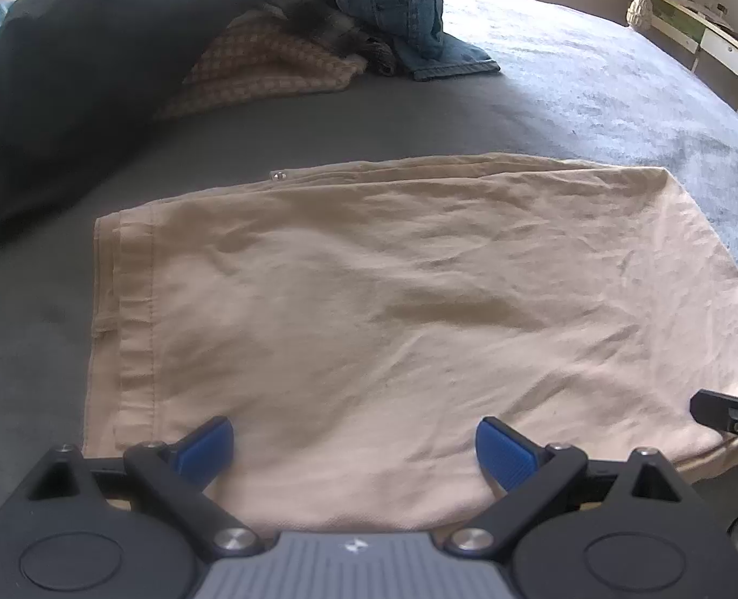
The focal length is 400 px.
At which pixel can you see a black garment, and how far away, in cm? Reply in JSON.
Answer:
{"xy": [82, 67], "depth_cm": 23.6}

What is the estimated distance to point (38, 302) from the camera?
0.680 ft

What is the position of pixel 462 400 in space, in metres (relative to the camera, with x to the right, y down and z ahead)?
(0.039, 0.041, 0.159)

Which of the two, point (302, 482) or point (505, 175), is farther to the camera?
point (505, 175)

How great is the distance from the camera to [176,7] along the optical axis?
0.25 metres

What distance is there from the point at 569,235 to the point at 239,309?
0.631 feet

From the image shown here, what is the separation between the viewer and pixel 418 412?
15.5 cm

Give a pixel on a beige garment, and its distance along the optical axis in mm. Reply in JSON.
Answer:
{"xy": [378, 304], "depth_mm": 177}

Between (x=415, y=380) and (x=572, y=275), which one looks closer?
(x=415, y=380)

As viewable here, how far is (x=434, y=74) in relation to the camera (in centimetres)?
35.7

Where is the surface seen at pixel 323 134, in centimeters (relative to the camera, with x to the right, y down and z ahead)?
(-3.5, -12.9, 29.2)

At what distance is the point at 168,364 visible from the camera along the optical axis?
0.15 m

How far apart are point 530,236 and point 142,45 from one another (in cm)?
34.1

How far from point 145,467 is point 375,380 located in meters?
0.10

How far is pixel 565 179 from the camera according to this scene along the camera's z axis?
0.25 metres

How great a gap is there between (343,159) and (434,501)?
22.6 centimetres

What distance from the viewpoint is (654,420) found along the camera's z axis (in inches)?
6.06

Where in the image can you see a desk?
(717,40)

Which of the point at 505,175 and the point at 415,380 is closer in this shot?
the point at 415,380

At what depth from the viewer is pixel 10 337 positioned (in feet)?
0.63
